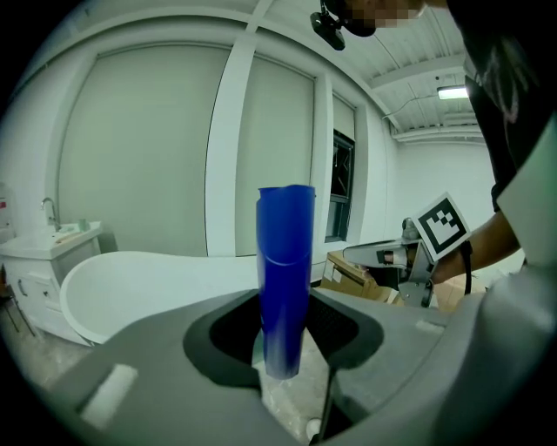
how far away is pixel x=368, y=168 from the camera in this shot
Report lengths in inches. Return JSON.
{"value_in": 57.9}
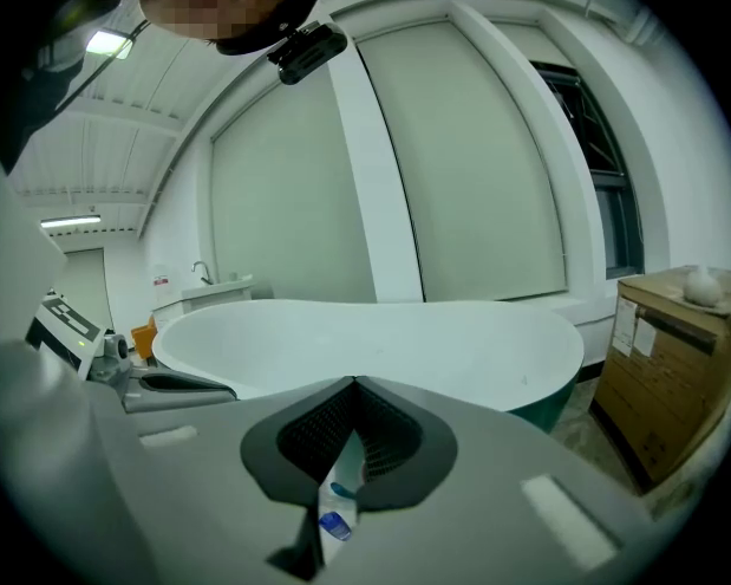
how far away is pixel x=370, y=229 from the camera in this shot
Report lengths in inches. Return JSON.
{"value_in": 30.1}
